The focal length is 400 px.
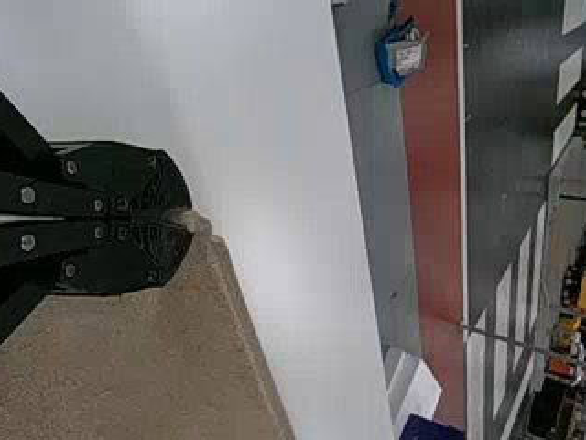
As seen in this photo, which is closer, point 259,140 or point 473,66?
point 259,140

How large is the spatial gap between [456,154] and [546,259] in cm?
464.5

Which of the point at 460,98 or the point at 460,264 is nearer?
the point at 460,98

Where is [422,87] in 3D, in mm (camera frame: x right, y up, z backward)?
(778, 800, -2322)

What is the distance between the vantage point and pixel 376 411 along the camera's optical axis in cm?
63.8

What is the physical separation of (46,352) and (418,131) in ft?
7.783

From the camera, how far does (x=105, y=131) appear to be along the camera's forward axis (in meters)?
0.282

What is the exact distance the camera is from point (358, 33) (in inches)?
69.47

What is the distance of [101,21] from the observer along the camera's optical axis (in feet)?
0.874

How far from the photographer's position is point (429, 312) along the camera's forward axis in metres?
2.923

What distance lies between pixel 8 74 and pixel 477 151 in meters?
3.437

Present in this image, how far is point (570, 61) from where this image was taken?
5.671 meters

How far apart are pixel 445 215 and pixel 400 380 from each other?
4.119 ft

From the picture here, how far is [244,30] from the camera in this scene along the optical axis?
344 millimetres

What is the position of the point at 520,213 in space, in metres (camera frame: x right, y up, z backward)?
(2.782, 0.079, -4.615)

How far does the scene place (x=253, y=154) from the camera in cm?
37.6

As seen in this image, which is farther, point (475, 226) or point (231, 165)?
point (475, 226)

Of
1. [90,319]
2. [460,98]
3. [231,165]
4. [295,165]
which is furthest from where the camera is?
[460,98]

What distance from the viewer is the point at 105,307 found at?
11.78 inches

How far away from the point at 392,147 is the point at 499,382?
4.300 m

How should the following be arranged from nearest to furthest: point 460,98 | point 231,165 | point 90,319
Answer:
1. point 90,319
2. point 231,165
3. point 460,98

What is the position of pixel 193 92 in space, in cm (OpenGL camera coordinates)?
(-7.9, 10.1, -32.2)

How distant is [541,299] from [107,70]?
767.4 centimetres
